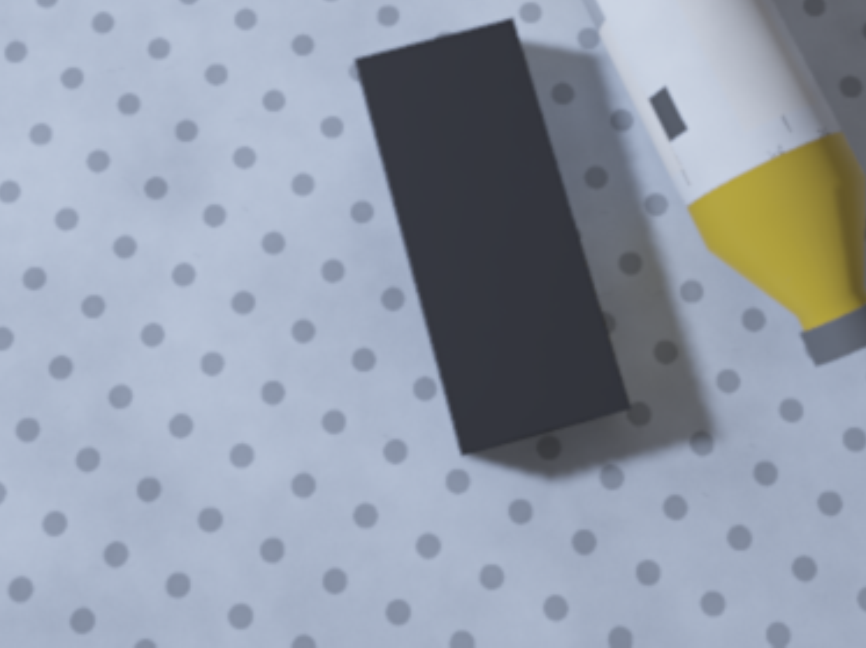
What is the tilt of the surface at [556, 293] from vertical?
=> 90 degrees
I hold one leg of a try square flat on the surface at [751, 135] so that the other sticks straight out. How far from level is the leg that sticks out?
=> 73 degrees
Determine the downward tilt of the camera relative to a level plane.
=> 84 degrees
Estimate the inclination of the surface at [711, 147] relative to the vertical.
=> 47 degrees
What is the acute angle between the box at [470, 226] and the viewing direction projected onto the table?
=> 11 degrees
